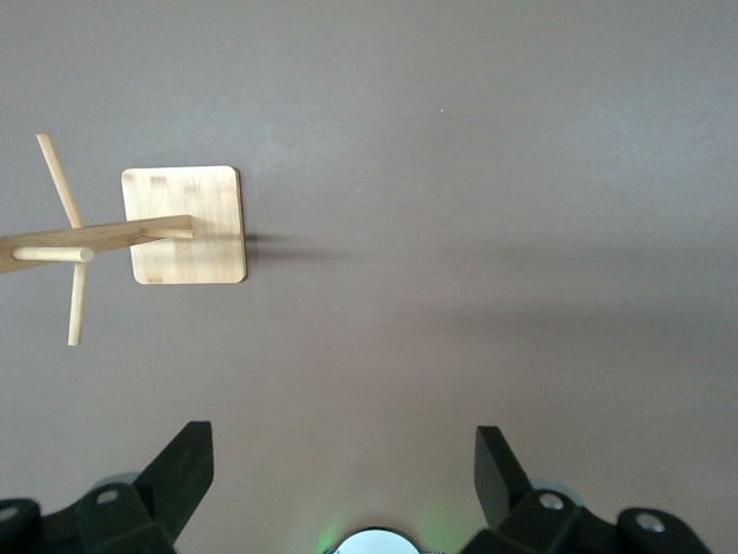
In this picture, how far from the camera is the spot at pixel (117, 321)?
65.7 centimeters

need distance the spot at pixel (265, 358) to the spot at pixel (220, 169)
27.4 centimeters

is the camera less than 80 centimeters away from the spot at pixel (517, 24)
Yep

